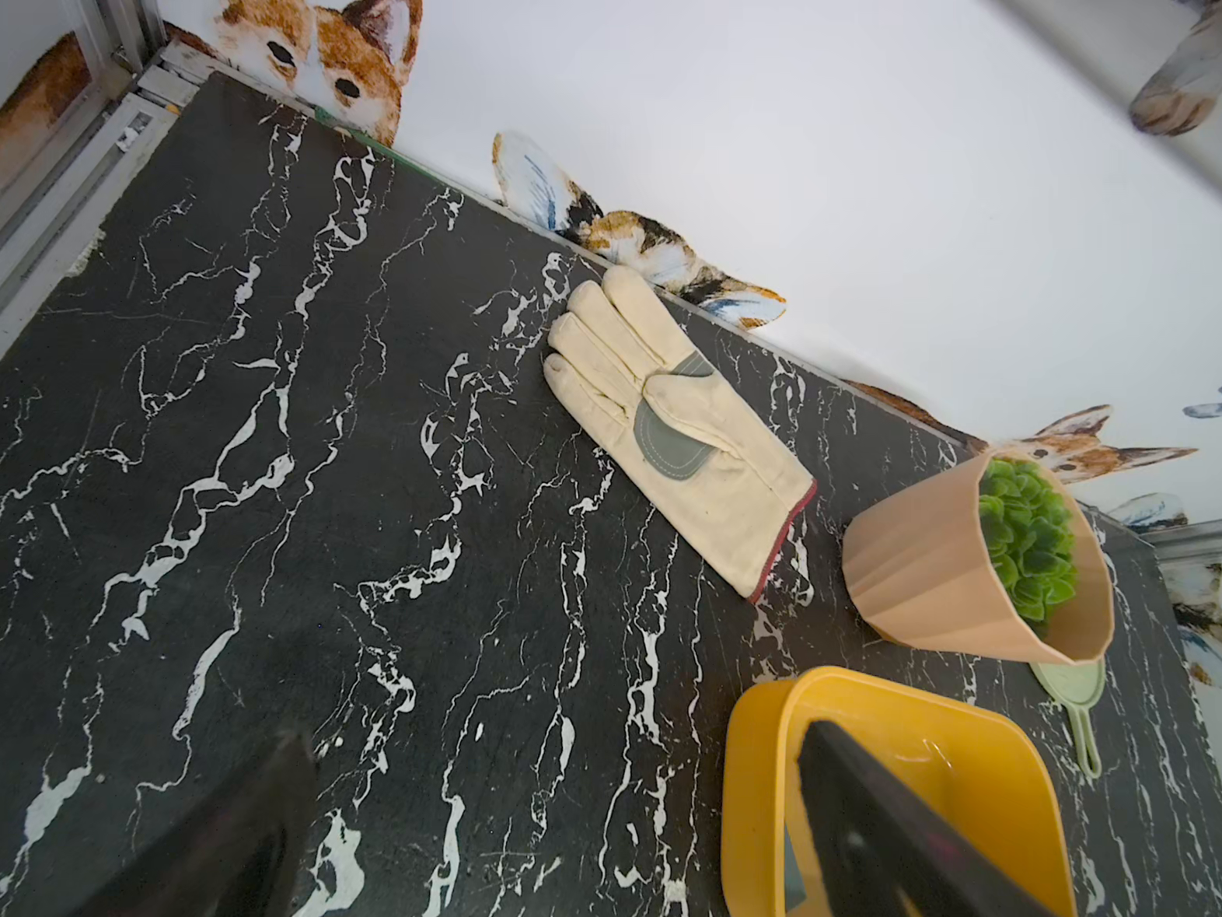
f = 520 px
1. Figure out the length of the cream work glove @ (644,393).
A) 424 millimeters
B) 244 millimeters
B
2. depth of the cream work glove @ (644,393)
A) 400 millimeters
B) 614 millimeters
A
